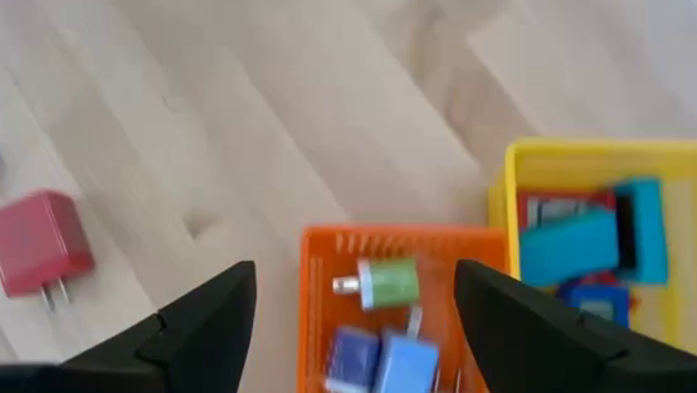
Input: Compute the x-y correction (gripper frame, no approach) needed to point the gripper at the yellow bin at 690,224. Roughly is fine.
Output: right by 195 mm, then down by 31 mm
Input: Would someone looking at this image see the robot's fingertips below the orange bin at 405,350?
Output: no
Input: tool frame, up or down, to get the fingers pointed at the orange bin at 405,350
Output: down
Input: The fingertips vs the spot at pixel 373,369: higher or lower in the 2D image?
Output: higher
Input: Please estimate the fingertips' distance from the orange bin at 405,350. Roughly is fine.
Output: 128 mm
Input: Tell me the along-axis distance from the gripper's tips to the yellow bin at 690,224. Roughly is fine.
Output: 114 mm
